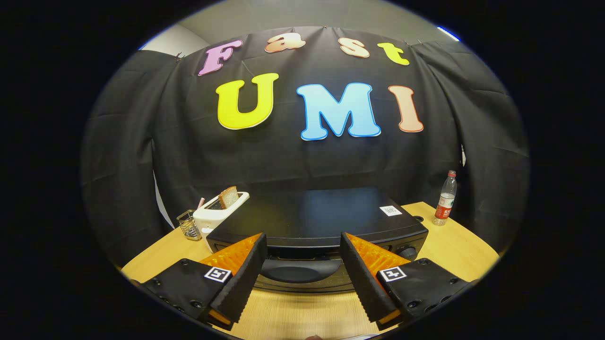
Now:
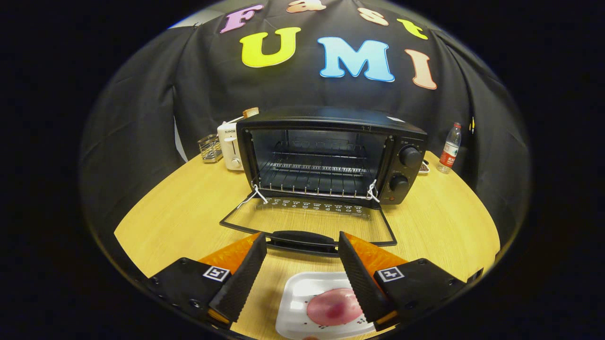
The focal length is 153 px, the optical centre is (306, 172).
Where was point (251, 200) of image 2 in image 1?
hidden
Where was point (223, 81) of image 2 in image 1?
[200, 144]
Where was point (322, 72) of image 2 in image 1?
[303, 135]
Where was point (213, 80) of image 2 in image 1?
[191, 141]
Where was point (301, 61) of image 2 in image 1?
[280, 120]
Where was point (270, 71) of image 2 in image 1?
[247, 133]
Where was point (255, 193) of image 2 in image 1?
hidden
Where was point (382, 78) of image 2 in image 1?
[368, 133]
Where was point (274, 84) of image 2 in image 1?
[252, 151]
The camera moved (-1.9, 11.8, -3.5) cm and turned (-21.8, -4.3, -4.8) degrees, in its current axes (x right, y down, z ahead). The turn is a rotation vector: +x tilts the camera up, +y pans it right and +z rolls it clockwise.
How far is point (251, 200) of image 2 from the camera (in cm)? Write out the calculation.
Same point in image 1: hidden, so can't triangulate
Depth by eye ≈ 30.2 cm
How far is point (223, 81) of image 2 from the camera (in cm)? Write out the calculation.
Same point in image 1: (200, 144)
Lens distortion: too large to triangulate
Depth by eye ≈ 53.1 cm
